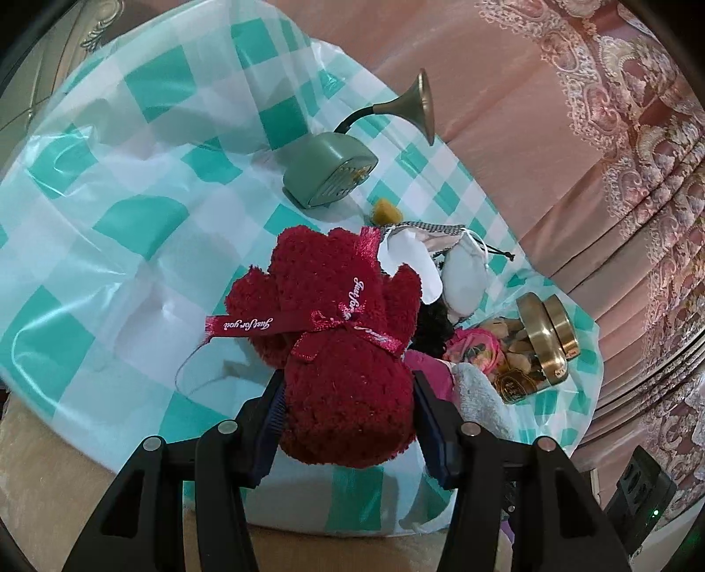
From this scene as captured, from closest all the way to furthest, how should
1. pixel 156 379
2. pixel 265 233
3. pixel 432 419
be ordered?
pixel 432 419
pixel 156 379
pixel 265 233

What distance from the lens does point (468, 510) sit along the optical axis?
43 mm

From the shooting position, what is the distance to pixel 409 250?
0.978 feet

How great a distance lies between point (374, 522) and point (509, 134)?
680 millimetres

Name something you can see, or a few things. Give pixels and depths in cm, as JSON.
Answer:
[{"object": "dark red plush toy", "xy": [339, 334], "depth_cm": 10.6}, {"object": "checked tablecloth", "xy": [131, 219], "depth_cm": 13.4}]

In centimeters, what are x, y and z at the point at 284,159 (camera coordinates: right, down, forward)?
(-7.8, -17.6, 29.7)

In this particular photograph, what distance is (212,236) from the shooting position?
18.6cm

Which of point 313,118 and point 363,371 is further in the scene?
point 313,118

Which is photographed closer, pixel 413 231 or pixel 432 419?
pixel 432 419

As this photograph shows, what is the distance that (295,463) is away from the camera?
0.478 ft

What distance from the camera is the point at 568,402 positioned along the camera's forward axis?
17.31 inches

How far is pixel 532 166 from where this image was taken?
0.462 m

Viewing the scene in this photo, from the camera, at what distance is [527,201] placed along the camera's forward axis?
1.757 feet

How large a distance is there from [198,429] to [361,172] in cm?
32.2

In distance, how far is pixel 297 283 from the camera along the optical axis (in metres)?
0.125

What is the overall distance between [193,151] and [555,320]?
44.2 centimetres

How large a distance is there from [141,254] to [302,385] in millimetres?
131

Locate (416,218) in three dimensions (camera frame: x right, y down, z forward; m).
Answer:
(0.133, -0.165, 0.503)
